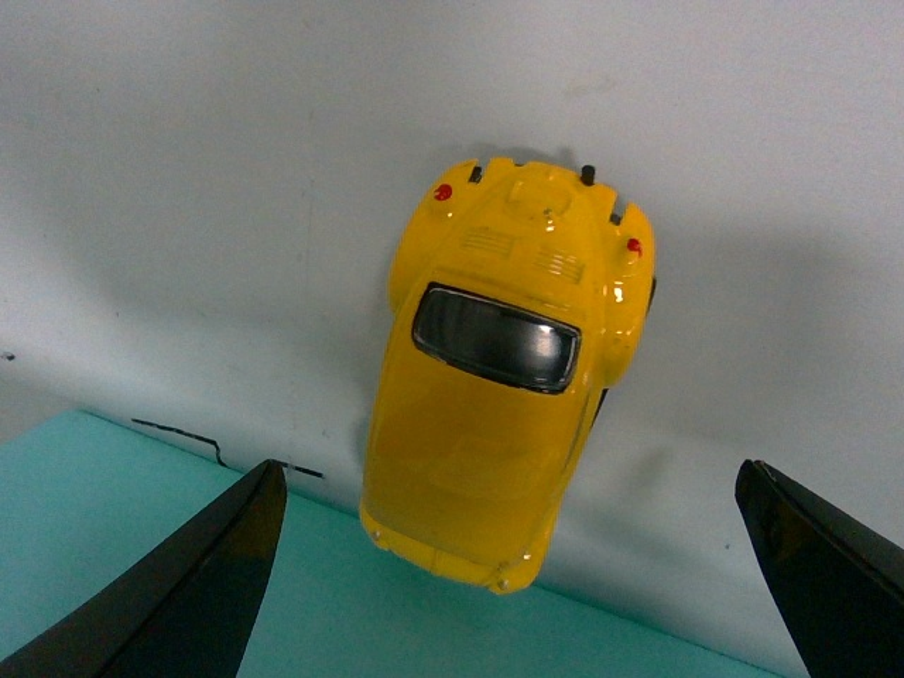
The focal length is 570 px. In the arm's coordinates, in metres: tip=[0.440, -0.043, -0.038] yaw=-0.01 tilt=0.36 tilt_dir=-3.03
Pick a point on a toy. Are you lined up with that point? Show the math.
Toy: pixel (523, 283)
Where the gripper would land: (501, 465)
Gap right in the image ~ -0.001 m
Gap up in the image ~ 0.034 m
Image right, in the arm's axes = (cos(yaw), sin(yaw)) = (cos(-0.01), sin(-0.01)) = (1.000, -0.010)
Image up, in the arm's axes = (-sin(yaw), cos(yaw)) = (0.010, 1.000)
Move = gap right * image right + gap up * image up = -0.001 * (1.000, -0.010) + 0.034 * (0.010, 1.000) = (-0.001, 0.034) m
New position = tip + move = (0.440, -0.043) + (-0.001, 0.034) = (0.439, -0.009) m
Distance to move = sqrt((-0.001)**2 + 0.034**2) = 0.034 m
Lined up (within 0.02 m)? 0.034 >= 0.02, so no
